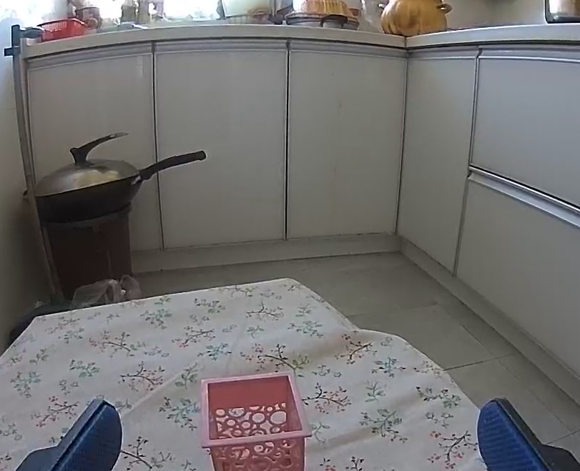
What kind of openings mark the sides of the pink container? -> The sides of the pink container are perforated with rounded holes of varying sizes.
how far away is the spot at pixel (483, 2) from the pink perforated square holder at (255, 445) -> 1.889 m.
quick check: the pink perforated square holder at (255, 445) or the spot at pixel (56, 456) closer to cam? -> The spot at pixel (56, 456).
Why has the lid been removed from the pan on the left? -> The lid has not been removed; it is resting on top of the pan.
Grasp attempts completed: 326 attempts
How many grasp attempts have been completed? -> A total of 326 grasp attempts have been completed.
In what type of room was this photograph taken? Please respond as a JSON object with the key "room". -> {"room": "kitchen"}
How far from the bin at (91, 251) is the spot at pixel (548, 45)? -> 1.175 m.
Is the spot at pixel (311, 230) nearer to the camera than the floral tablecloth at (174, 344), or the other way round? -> The floral tablecloth at (174, 344).
